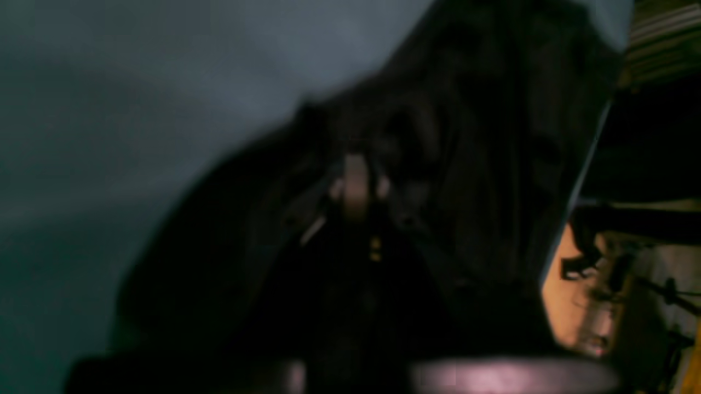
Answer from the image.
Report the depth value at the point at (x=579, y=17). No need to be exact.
about 0.30 metres

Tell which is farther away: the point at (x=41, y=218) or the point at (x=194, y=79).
the point at (x=194, y=79)

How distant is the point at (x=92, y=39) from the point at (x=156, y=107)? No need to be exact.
about 0.04 metres

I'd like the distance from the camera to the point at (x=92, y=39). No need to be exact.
about 0.13 metres

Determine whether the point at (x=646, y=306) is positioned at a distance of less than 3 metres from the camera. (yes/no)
yes

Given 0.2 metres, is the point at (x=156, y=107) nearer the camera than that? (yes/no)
yes

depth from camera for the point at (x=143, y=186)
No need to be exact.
about 0.14 metres

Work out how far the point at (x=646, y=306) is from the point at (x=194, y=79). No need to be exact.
about 2.80 metres

